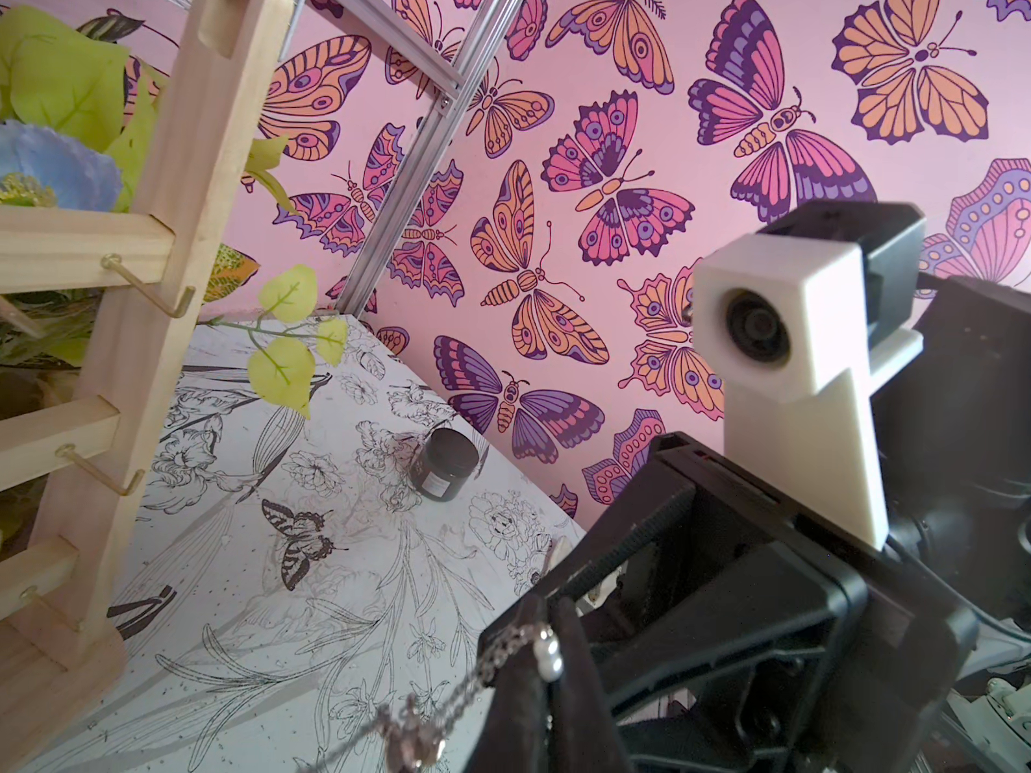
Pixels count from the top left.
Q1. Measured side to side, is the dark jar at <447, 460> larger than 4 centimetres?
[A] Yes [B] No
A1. A

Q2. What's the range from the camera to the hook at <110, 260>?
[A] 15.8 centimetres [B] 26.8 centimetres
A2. A

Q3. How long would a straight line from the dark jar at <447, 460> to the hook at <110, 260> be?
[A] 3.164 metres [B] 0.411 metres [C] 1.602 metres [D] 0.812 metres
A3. B

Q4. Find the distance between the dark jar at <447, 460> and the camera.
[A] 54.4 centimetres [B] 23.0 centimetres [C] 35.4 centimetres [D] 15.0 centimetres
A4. A

